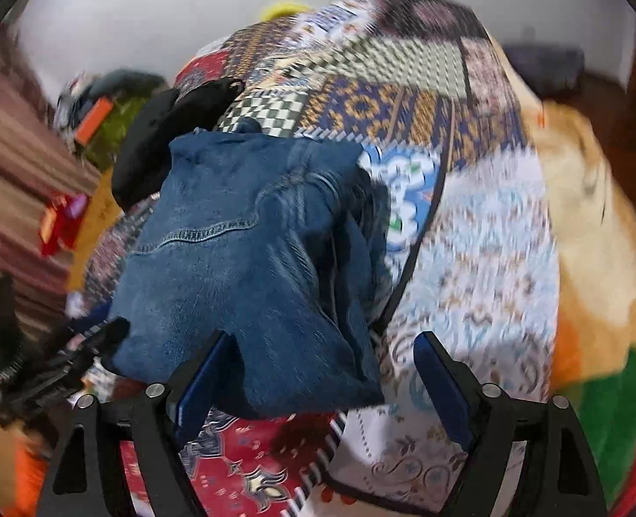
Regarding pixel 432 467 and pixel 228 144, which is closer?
pixel 432 467

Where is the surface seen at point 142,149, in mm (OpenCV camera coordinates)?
(-256, -161, 309)

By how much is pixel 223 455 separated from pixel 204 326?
9.0 centimetres

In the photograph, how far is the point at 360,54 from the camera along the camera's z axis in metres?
0.36

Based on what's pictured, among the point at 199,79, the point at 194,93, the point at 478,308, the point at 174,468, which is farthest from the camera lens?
the point at 199,79

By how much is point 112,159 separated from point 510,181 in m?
1.87

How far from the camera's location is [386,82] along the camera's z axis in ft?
0.98

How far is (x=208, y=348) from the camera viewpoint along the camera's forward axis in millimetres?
94

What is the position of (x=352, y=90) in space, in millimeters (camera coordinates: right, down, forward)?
(43, -212, 292)

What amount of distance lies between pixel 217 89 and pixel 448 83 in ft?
1.12

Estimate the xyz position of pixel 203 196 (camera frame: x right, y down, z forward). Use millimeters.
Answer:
(-98, -53, 211)

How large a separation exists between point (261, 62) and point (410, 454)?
2.008ft

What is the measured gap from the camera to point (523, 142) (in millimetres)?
166

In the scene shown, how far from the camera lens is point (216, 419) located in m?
0.15

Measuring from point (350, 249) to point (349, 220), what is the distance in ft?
0.07

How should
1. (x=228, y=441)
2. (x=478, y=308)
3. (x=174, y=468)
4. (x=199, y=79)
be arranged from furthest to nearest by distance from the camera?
(x=199, y=79) > (x=228, y=441) > (x=478, y=308) > (x=174, y=468)

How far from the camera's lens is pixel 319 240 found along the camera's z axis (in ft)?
0.49

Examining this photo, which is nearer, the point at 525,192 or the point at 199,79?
the point at 525,192

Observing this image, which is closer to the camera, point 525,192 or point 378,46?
point 525,192

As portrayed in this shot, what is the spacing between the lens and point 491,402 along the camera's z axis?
5.9cm

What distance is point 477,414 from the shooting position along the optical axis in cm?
5.9

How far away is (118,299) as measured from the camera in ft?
0.63

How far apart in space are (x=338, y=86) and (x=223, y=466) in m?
0.40
